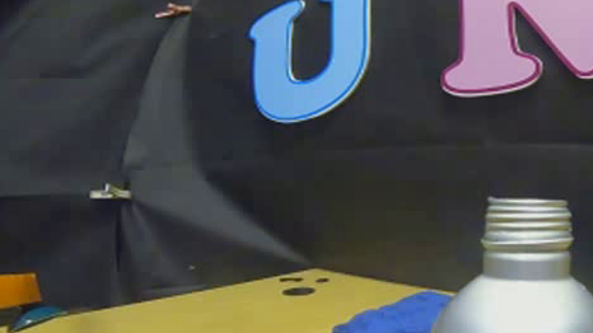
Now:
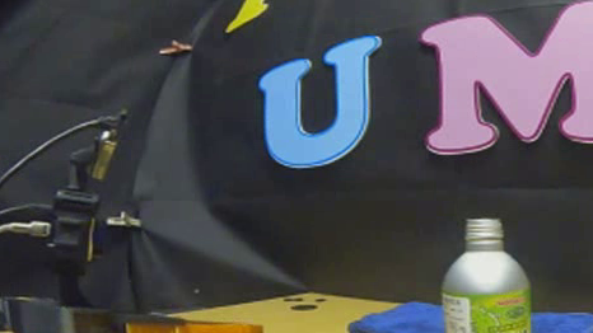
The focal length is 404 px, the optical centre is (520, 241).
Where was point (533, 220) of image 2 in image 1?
[591, 187]
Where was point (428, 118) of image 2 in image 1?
[445, 52]
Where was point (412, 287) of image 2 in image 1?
[430, 268]
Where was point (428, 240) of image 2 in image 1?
[449, 209]
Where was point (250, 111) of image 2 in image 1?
[240, 63]
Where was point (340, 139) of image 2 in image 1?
[335, 83]
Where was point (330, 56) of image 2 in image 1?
out of view
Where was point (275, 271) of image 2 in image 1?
[275, 243]
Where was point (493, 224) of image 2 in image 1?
[525, 214]
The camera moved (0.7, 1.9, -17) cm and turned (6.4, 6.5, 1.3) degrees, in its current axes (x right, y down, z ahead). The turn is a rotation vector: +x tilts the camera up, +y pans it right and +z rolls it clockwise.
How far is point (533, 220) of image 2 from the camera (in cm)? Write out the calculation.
Match in image 1: (591, 187)
Lens distortion: too large to triangulate
Depth: about 60.7 cm
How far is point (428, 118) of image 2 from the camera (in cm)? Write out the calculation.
Match in image 1: (445, 52)
Lens distortion: too large to triangulate
Depth: about 60.5 cm
